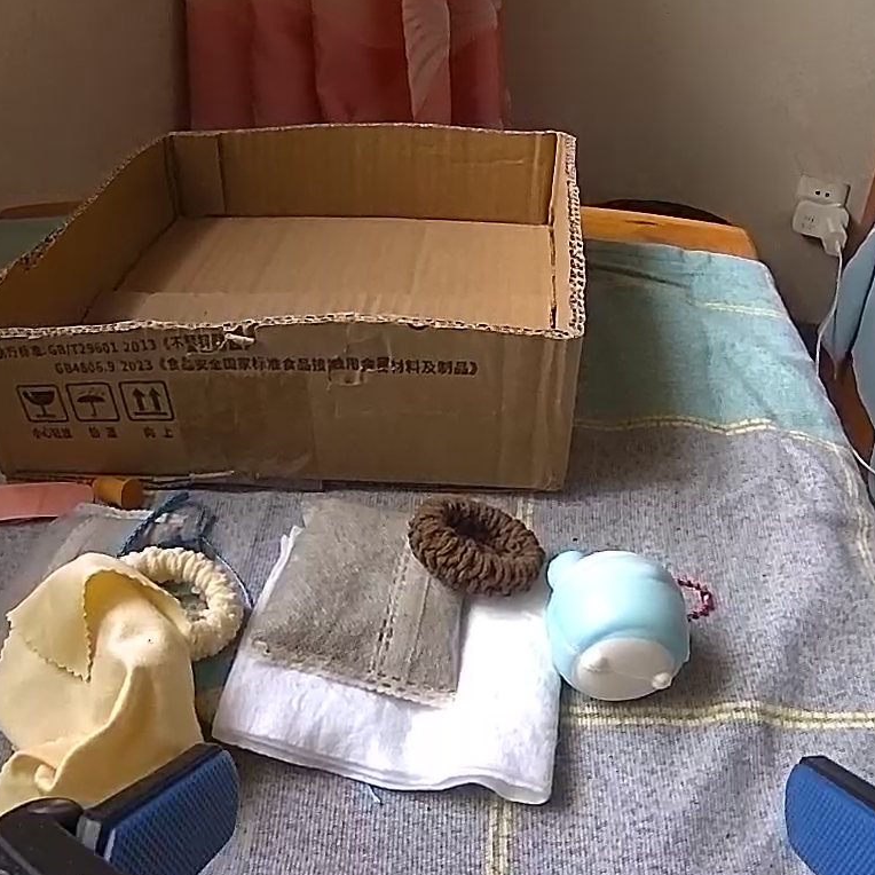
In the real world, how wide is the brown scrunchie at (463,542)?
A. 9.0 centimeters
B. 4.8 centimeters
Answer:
B. 4.8 centimeters
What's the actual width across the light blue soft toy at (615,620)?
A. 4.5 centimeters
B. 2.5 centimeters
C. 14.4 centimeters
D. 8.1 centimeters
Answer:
A. 4.5 centimeters
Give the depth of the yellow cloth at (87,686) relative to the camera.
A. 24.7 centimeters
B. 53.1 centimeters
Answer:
A. 24.7 centimeters
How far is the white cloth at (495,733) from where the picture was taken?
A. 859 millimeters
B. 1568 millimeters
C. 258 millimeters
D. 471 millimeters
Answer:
C. 258 millimeters
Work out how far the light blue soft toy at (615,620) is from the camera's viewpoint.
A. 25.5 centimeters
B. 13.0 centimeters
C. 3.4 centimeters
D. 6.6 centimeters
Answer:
A. 25.5 centimeters
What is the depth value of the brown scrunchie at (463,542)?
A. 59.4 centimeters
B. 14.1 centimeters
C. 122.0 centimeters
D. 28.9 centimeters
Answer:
D. 28.9 centimeters
